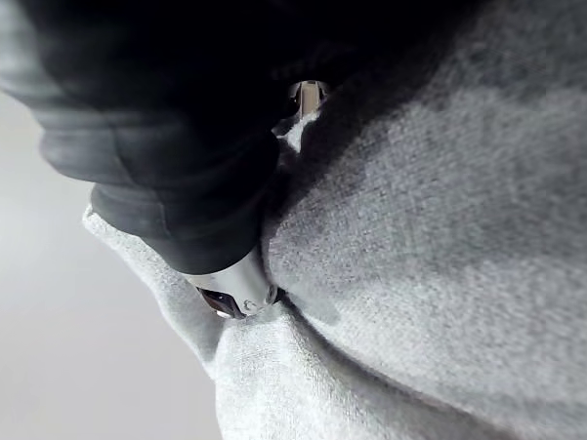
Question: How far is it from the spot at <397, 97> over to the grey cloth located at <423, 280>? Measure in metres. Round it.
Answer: 0.04 m

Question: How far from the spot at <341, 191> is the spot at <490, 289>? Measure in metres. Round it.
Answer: 0.04 m

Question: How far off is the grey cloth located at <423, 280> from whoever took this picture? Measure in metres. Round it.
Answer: 0.06 m

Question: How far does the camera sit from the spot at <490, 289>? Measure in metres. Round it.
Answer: 0.06 m

